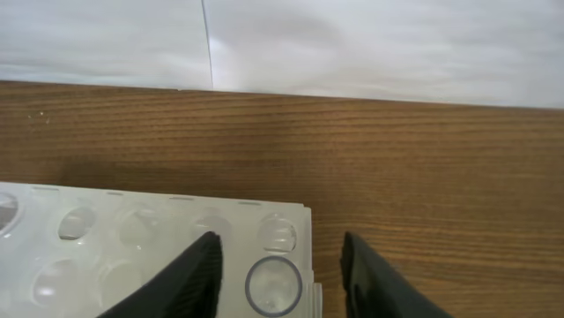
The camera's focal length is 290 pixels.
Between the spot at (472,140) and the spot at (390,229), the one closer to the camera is the spot at (390,229).
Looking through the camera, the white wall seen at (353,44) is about 0.244 m away.
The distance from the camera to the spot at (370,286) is 0.068 m.
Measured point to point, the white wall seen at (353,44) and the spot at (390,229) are 0.156 m apart.
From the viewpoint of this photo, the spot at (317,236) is 0.223 m away.
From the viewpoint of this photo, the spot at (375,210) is 0.238 m away.
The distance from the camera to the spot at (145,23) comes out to 0.222 m.
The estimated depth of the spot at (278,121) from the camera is 0.275 m.
